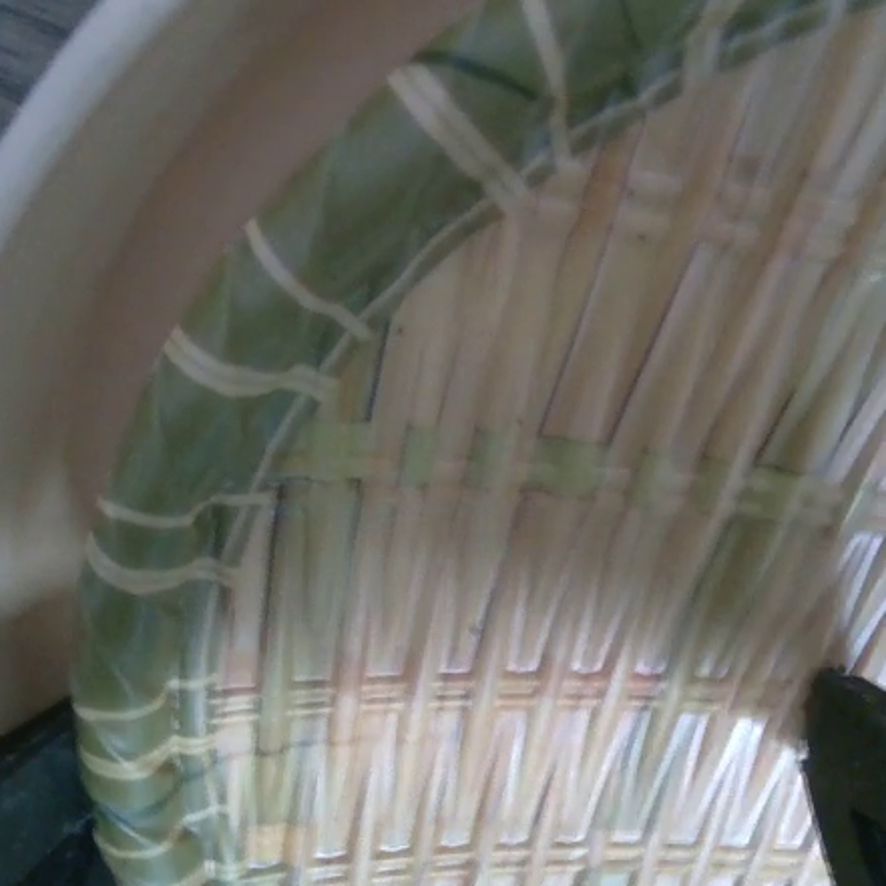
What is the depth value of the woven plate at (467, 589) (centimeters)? 8.9
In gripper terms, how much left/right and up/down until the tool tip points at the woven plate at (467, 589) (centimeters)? 0.1 left / 1.9 up
